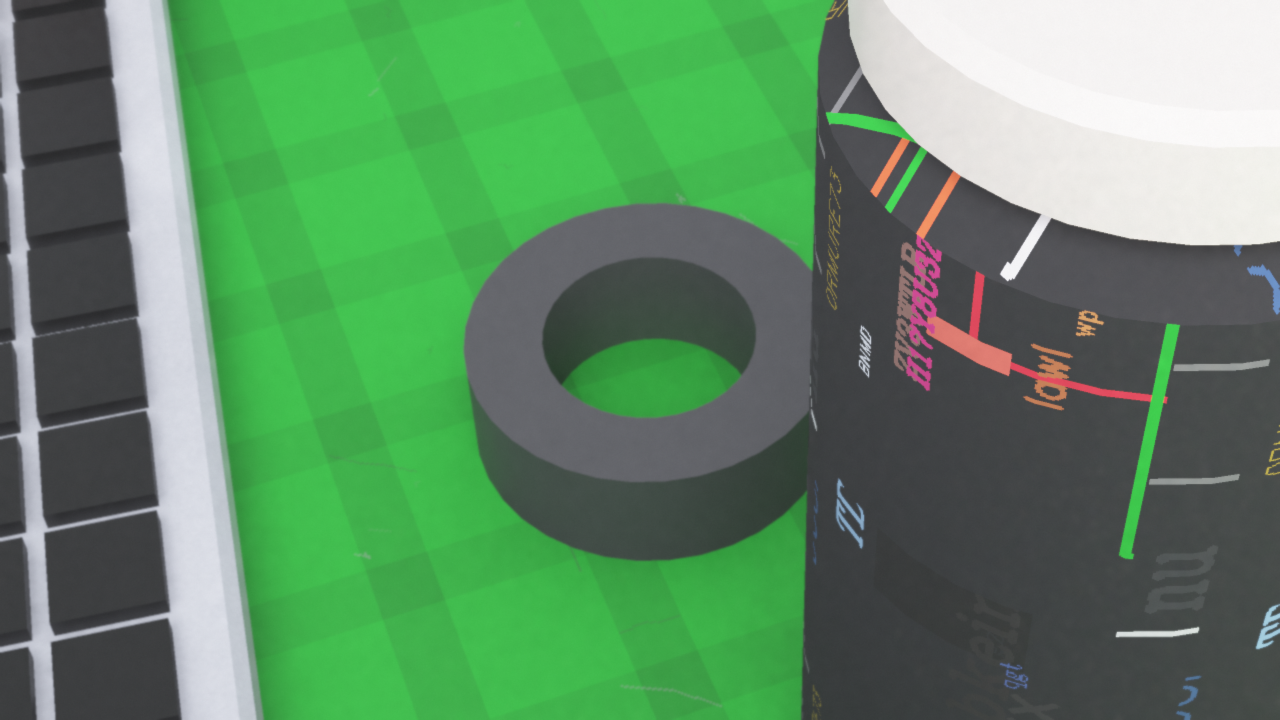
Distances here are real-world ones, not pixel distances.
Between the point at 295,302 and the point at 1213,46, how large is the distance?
0.21 m

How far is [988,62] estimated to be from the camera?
0.18 meters

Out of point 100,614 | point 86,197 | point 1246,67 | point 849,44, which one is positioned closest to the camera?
point 1246,67

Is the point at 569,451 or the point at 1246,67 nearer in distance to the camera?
the point at 1246,67

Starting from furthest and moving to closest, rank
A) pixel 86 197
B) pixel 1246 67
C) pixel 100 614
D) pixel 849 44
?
1. pixel 86 197
2. pixel 100 614
3. pixel 849 44
4. pixel 1246 67

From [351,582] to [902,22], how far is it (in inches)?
6.62

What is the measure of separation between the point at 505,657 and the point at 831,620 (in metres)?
0.08

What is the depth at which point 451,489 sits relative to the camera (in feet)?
1.11

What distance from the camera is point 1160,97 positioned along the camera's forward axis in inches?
6.88

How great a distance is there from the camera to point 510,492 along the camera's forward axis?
13.08 inches

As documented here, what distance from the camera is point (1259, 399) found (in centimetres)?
19.3

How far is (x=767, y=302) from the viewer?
1.100 feet

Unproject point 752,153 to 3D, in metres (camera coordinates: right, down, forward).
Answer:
(0.019, -0.036, 0.384)

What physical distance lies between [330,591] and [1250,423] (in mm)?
167

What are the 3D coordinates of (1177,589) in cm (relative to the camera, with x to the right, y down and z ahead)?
(5.2, 2.2, 21.4)

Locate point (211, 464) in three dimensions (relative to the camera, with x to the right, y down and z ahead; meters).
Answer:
(-0.063, 0.015, 0.326)

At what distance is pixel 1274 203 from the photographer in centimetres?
17.8

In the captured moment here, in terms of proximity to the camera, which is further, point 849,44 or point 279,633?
point 279,633

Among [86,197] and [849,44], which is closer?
[849,44]

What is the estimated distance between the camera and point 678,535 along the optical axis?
324 millimetres

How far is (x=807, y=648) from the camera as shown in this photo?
0.896 feet

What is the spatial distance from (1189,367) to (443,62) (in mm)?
235

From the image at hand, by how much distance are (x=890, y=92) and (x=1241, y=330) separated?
0.118 ft
